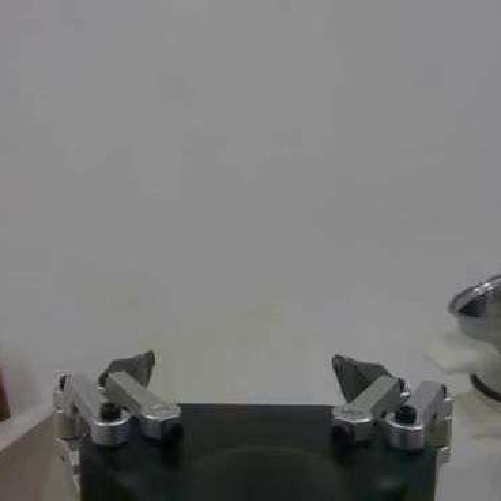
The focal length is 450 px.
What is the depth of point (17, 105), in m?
0.834
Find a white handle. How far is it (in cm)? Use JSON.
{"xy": [463, 356], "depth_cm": 39.0}
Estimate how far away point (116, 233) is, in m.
0.804
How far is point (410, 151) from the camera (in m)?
0.726
